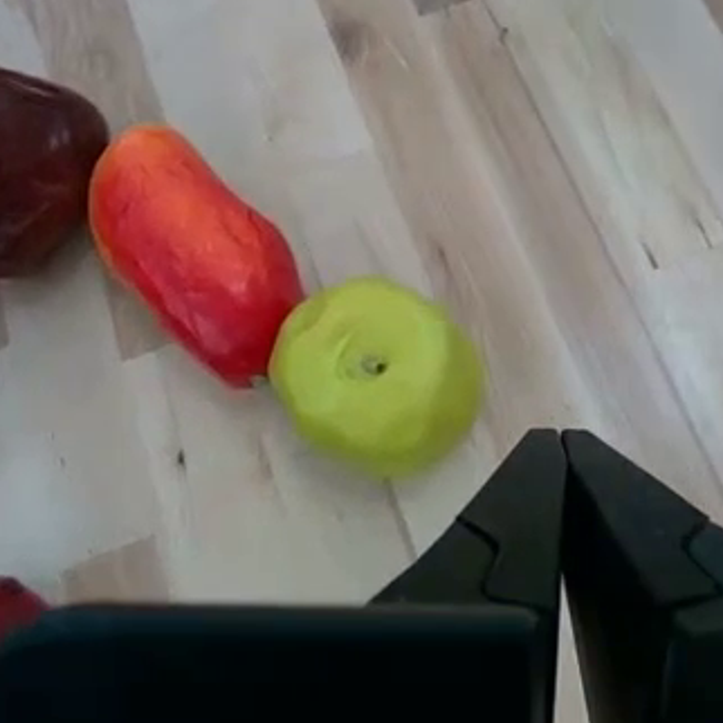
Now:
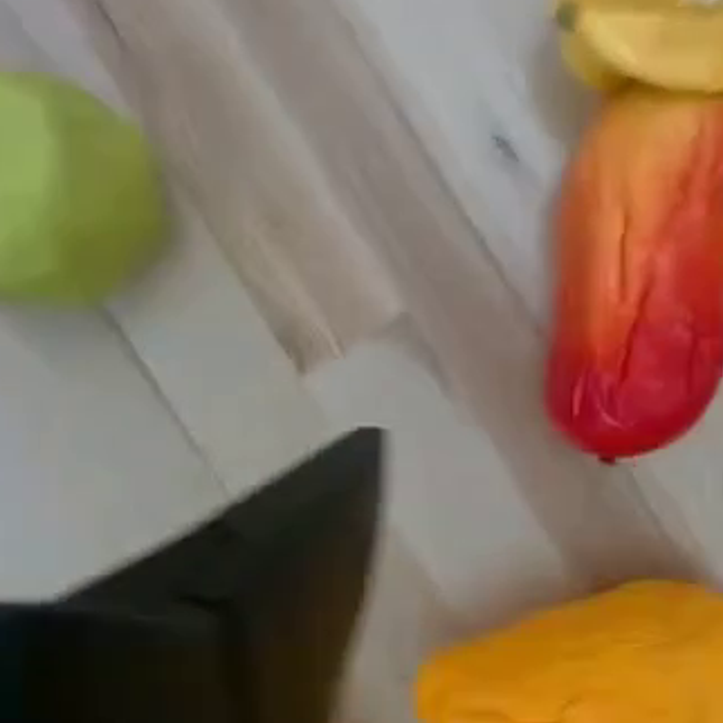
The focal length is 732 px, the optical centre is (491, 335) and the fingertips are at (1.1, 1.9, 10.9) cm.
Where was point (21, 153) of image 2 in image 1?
[419, 354]
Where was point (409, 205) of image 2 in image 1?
[662, 443]
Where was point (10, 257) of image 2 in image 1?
[388, 430]
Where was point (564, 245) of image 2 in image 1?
out of view
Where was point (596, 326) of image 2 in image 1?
out of view
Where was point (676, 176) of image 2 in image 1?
out of view
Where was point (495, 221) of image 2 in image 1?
out of view
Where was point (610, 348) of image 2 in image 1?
out of view
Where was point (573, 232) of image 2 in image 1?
out of view
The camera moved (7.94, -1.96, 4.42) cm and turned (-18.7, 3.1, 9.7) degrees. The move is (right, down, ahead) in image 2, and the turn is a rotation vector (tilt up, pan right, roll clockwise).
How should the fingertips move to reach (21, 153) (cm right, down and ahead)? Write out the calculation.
Match in image 1: (419, 354)
Lens distortion: small
Without the rotation = (419, 354) rotated by (18.7, -3.1, -9.7) degrees = (358, 125)
Shift in x = 358 - 21 = 337 px
Pixels from centre = 358 - 491 = -133 px
Depth = (focal length * move right - pixels from centre * move ahead) / shift = (732 * 7.94 - (-133) * 4.42) / 337 = (5812.08 - (-587.86)) / 337 = 6399.94 / 337 = 19.0 cm
Right of the camera = (x - centre x) * depth / focal length = (21 - 491) * 19.0 / 732 = -12.2 cm
Down from the camera = (y - centre y) * depth / focal length = (153 - 335) * 19.0 / 732 = -4.7 cm
Offset = (right, down, depth) - fingertips = (-12.2, -4.7, 19.0) - (1.1, 1.9, 10.9) = (-13.3, -6.6, 8.1) cm
Would closing now pinch that exact spot? no
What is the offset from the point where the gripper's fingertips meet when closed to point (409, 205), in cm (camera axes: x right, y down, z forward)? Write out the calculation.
Match in image 1: (662, 443)
Lens distortion: small
Without the rotation = (662, 443) rotated by (18.7, -3.1, -9.7) degrees = (618, 176)
Shift in x = 618 - 409 = 209 px
Pixels from centre = 618 - 491 = 127 px
Depth = (focal length * move right - pixels from centre * move ahead) / shift = (732 * 7.94 - 127 * 4.42) / 209 = (5812.08 - 561.34) / 209 = 5250.74 / 209 = 25.1 cm
Right of the camera = (x - centre x) * depth / focal length = (409 - 491) * 25.1 / 732 = -2.8 cm
Down from the camera = (y - centre y) * depth / focal length = (205 - 335) * 25.1 / 732 = -4.5 cm
Offset = (right, down, depth) - fingertips = (-2.8, -4.5, 25.1) - (1.1, 1.9, 10.9) = (-3.9, -6.4, 14.2) cm
Would closing now pinch that exact spot? no
